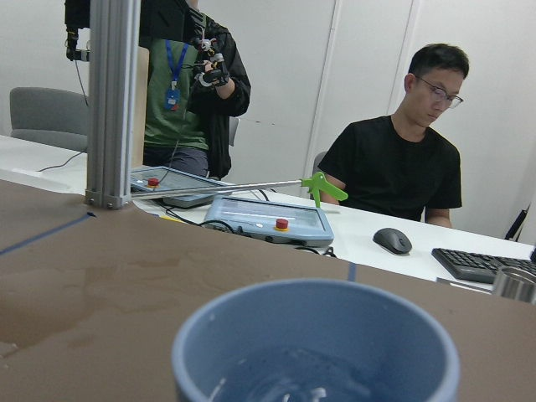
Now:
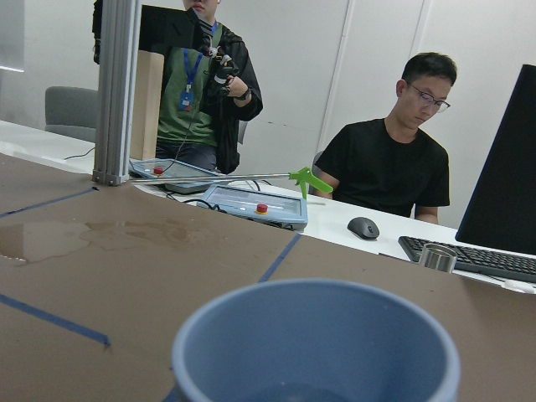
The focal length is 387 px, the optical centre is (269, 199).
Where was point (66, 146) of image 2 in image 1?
[40, 156]
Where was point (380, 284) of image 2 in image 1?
[478, 330]
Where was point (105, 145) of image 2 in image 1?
[100, 160]
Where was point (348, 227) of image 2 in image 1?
[375, 239]
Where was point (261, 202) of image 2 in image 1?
[275, 215]
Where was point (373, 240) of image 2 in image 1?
[406, 255]
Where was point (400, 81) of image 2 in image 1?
[409, 75]
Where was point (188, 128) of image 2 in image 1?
[175, 130]
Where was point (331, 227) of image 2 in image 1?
[357, 241]
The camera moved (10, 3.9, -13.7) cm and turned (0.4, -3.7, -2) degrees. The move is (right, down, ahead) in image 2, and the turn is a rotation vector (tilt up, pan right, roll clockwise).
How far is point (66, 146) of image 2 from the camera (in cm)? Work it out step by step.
Match in image 1: (40, 156)
Lens distortion: small
With the camera's turn undone = (40, 156) rotated by (-0.4, 3.7, 2) degrees = (74, 153)
Parallax in x = 74 - 66 = 8 px, too small to triangulate
Depth by eye ≈ 147.8 cm
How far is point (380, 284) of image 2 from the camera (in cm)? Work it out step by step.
Match in image 1: (478, 330)
Lens distortion: small
With the camera's turn undone = (478, 330) rotated by (-0.4, 3.7, 2) degrees = (507, 346)
Parallax in x = 507 - 380 = 127 px
Pixels from centre = 507 - 269 = 238 px
Depth = (focal length × move right - pixels from centre × move ahead) / parallax = (387 × 10 - 238 × (-13.7)) / 127 = (3870 - (-3260.6)) / 127 = 7130.6 / 127 = 56.1 cm
